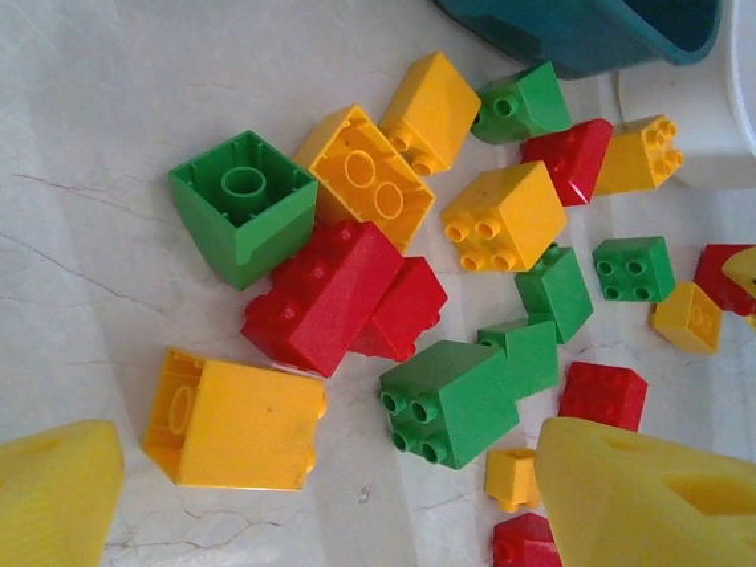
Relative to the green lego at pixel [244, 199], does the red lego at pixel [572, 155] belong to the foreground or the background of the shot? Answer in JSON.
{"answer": "the background"}

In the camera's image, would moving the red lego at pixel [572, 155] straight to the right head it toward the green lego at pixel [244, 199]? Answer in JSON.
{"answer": "no"}

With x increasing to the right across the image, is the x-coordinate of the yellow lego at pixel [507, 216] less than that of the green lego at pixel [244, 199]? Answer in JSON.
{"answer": "no"}

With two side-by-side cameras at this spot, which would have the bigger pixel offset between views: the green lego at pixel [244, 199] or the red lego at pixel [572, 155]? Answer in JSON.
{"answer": "the green lego"}

